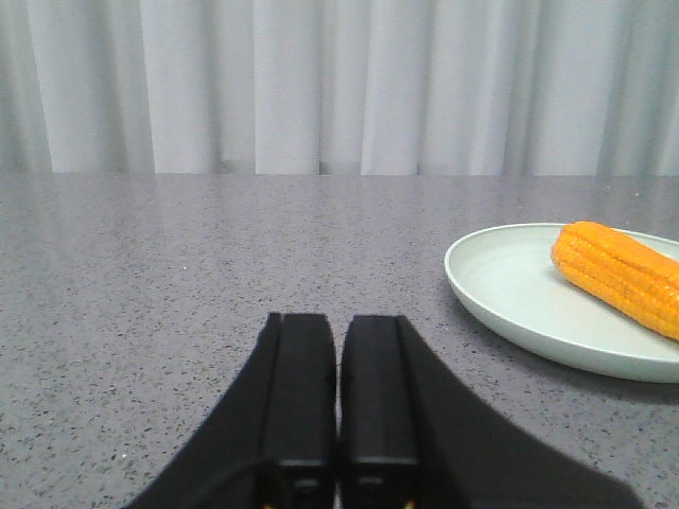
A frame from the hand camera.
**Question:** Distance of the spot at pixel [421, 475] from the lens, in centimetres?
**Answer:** 7.5 cm

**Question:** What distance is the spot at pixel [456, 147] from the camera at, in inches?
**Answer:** 27.6 in

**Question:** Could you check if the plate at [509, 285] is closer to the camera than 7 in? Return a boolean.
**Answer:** false

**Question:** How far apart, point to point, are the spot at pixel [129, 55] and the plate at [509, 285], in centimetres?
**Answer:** 57.4 cm

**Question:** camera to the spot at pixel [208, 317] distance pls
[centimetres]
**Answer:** 33.6 cm

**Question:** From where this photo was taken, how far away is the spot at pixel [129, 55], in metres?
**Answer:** 0.686 m

